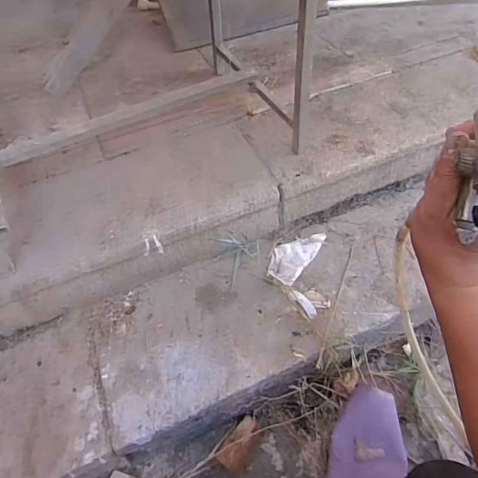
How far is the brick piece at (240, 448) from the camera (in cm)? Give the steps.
Edge pixels: (257, 420), (224, 468)
Actual size ≈ 11.3 cm
Size in the image = √((257 - 224)² + (468 - 420)²) = 58 px
Focal length ≈ 420 px
Depth = focal length × actual size / size in the image = 420 × 11.3 / 58 = 81.8 cm
